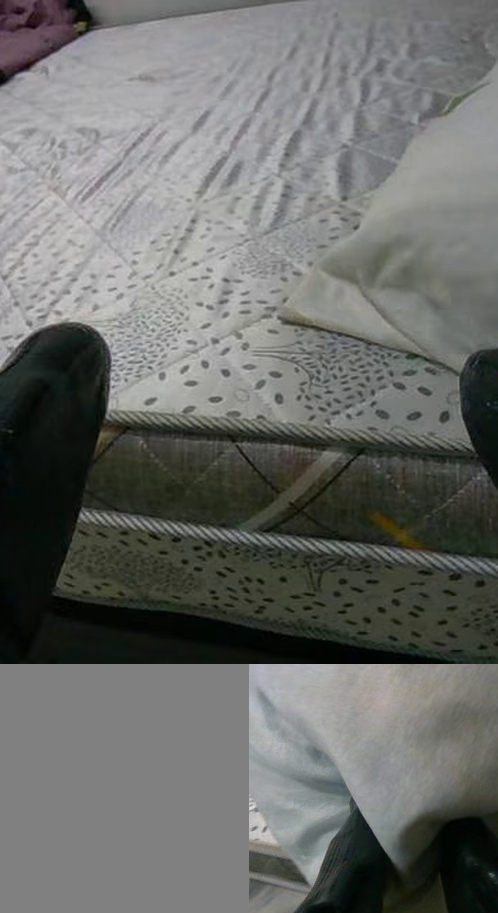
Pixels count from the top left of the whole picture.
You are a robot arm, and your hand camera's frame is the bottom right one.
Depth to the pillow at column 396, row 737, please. 5.3 centimeters
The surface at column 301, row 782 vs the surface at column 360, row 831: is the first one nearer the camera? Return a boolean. false
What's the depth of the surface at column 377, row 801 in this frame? 5.7 centimeters
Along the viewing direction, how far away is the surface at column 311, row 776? 9.9 centimeters
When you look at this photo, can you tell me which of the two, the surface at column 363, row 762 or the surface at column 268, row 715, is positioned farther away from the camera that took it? the surface at column 268, row 715
